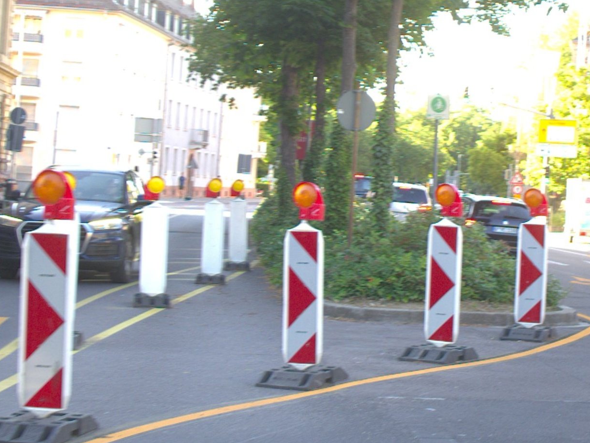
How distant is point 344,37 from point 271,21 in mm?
1585

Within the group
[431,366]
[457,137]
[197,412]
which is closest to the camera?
[197,412]

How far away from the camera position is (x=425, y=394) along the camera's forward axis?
39.2ft

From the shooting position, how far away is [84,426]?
9.44m

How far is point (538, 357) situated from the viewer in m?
14.7

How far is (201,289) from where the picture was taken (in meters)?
21.9

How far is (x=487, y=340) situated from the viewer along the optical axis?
16.5 metres

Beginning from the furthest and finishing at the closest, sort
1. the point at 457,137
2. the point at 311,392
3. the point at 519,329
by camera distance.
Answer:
the point at 457,137, the point at 519,329, the point at 311,392

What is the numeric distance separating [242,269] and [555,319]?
10.9m

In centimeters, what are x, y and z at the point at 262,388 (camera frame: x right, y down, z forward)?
(-24, 122, 1219)

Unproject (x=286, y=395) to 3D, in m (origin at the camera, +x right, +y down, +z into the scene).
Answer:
(-0.06, 1.25, 11.98)

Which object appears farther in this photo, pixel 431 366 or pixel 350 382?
pixel 431 366

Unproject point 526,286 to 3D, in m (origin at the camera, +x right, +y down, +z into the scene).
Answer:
(2.87, 0.80, 20.52)

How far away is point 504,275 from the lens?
67.5ft

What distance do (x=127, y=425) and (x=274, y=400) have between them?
6.02ft

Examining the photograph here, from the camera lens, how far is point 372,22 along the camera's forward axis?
104 ft

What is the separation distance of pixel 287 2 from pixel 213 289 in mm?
10881

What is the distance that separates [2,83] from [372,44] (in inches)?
1512

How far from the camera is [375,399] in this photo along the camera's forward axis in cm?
1193

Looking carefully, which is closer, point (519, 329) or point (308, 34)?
point (519, 329)

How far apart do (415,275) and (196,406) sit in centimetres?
883

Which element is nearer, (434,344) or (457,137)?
(434,344)

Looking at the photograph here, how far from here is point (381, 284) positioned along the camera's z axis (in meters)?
19.5
